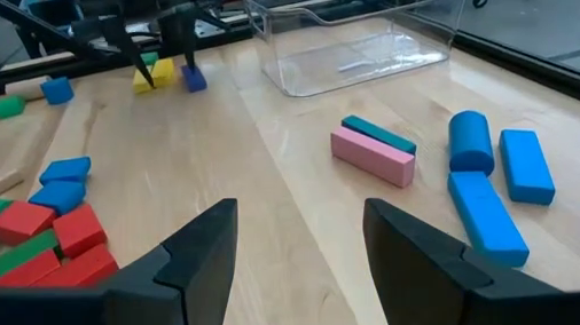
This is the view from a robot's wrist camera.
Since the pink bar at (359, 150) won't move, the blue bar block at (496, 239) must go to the left in the image to meet it.
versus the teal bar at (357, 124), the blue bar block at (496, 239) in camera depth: closer
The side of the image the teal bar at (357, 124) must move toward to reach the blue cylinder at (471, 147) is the right.
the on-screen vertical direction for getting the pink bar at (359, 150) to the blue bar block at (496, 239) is down
